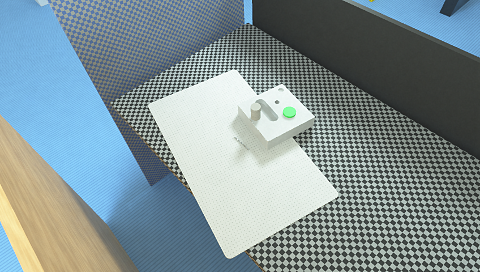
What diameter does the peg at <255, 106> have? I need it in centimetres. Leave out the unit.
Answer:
3.2
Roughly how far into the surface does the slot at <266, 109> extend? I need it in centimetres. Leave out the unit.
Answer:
2.1
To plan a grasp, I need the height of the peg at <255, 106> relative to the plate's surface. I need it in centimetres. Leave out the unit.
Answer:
4.9
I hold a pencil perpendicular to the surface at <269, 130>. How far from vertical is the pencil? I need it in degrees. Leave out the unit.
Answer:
0
